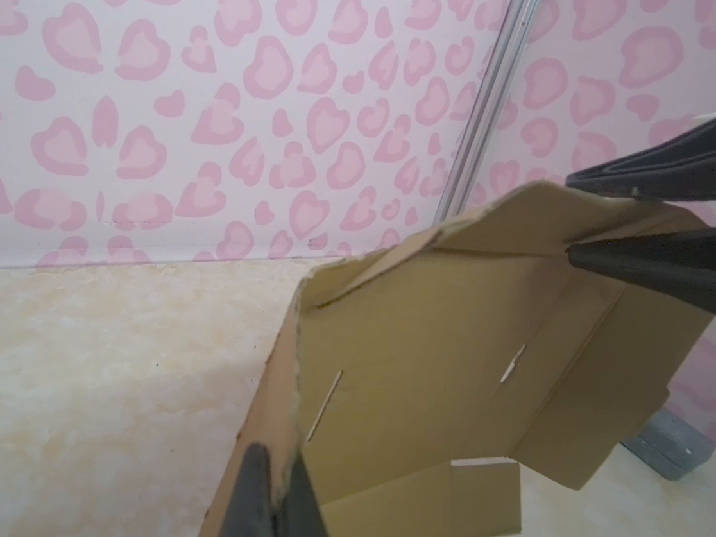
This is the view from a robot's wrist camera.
Query: closer one? the spot at pixel <567, 507> / the spot at pixel <208, 146>
Result: spot at pixel <567, 507>
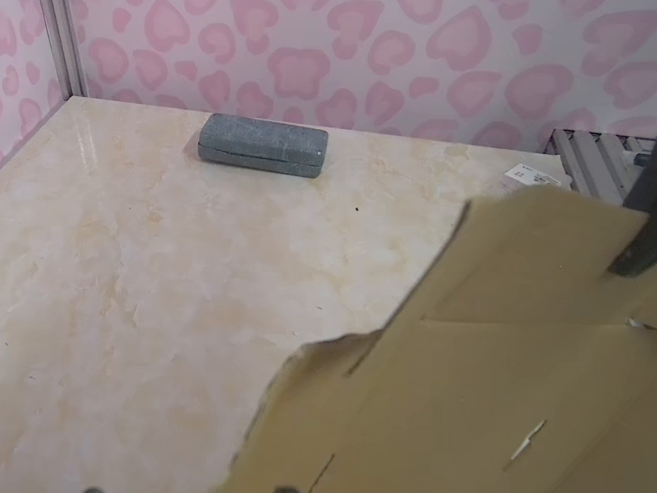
Query: closer one? the spot at pixel <105, 163> / the spot at pixel <22, 354>
Result: spot at pixel <22, 354>
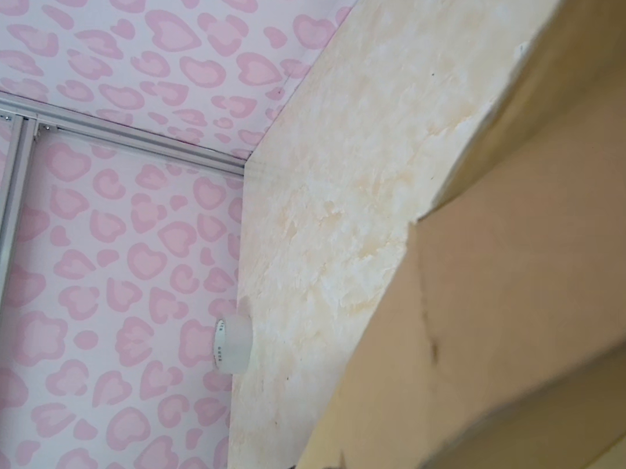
Query: closer one? the spot at pixel <269, 435> / the spot at pixel <40, 413>
Result: spot at pixel <269, 435>
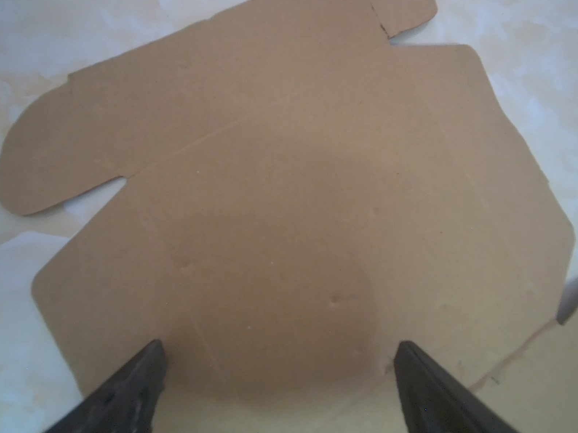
Query: closer one? the spot at pixel <497, 159> / the spot at pixel <246, 259>
Result: spot at pixel <246, 259>
